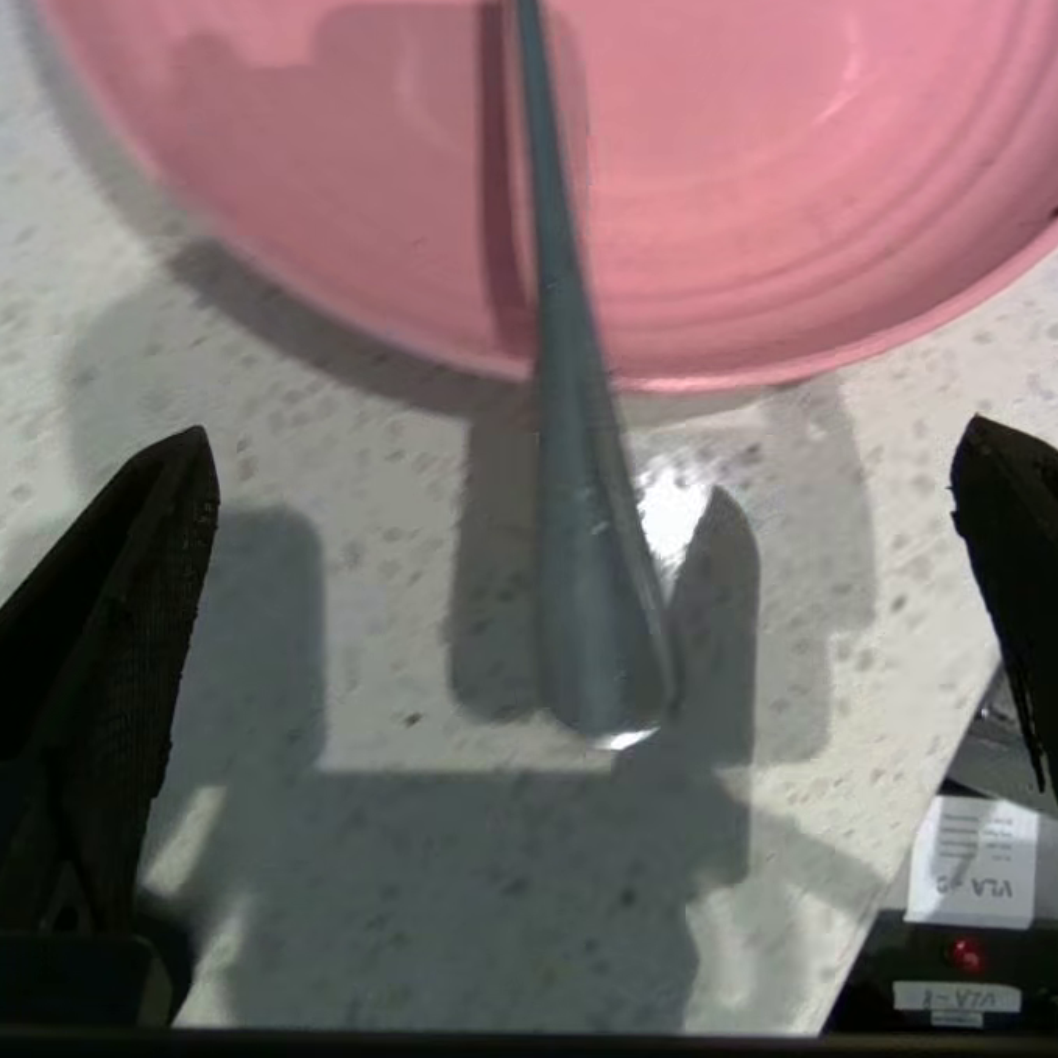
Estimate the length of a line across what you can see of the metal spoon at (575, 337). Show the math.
Actual span ≈ 12.0 cm
Endpoints: (546, 43), (617, 749)
Span in pixels = √((617 - 546)² + (749 - 43)²) = 710 px
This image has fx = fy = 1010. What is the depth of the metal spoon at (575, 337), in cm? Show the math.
Depth = focal length · actual span / span in pixels = 1010 · 12.0 / 710 = 17.1 cm
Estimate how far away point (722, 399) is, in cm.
17.6
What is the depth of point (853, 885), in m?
0.173
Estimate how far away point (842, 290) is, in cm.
16.9
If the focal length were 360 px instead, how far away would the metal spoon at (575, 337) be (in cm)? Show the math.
Depth = focal length · actual span / span in pixels = 360 · 12.0 / 710 = 6.1 cm
